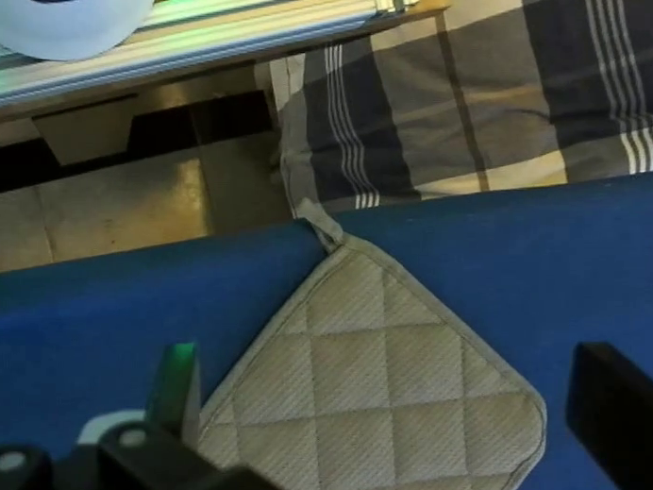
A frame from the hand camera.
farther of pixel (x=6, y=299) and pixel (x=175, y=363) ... pixel (x=6, y=299)
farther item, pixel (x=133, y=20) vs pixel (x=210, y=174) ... pixel (x=210, y=174)
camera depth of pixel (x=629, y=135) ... 0.735m
